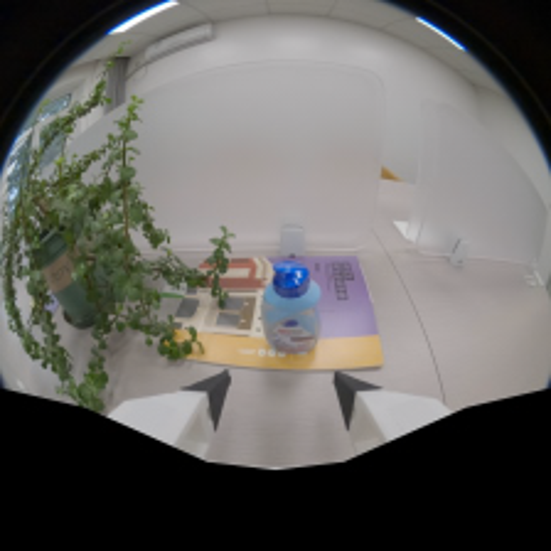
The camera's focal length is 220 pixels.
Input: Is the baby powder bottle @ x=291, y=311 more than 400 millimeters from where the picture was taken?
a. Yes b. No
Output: b.
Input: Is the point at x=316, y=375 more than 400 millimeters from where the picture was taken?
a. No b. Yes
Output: a.
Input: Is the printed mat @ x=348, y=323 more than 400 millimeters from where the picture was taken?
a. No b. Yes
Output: a.
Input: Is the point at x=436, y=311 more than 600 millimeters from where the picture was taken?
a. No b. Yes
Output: a.
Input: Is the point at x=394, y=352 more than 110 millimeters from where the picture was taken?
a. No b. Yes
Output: b.
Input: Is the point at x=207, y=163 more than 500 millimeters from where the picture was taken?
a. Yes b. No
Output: b.
